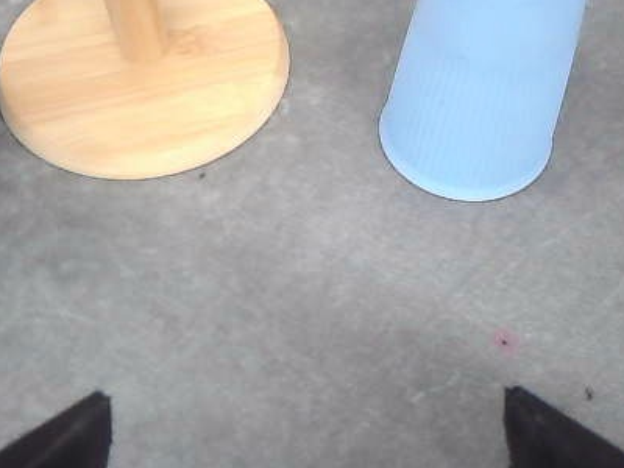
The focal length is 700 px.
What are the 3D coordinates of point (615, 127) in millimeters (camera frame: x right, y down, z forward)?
(151, -53, 354)

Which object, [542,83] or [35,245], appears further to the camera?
[35,245]

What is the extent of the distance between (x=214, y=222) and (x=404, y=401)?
11.9 cm

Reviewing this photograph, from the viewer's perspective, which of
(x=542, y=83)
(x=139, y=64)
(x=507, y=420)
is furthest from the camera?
(x=139, y=64)

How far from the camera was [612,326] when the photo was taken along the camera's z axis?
0.297 meters

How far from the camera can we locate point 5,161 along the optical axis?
1.133 feet

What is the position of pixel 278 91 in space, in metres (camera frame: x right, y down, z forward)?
(-0.017, -0.073, 0.360)

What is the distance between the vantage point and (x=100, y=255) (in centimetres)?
31.7

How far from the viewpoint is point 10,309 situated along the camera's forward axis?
0.993ft

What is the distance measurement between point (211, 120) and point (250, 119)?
0.76 inches

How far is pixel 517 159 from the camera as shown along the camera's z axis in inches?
12.45

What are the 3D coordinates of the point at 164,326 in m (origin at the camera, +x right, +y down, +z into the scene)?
(-0.062, 0.039, 0.298)

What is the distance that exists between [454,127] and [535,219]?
0.063m

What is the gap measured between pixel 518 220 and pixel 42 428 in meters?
0.259

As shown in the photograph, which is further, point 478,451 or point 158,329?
point 158,329

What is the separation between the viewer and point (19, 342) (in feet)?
0.967

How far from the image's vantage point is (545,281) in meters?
0.308

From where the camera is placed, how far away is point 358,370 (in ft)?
0.941

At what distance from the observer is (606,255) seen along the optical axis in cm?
31.5

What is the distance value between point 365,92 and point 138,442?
0.205 metres

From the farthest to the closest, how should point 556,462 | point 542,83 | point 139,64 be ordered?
point 139,64, point 542,83, point 556,462

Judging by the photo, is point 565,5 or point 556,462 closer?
point 556,462
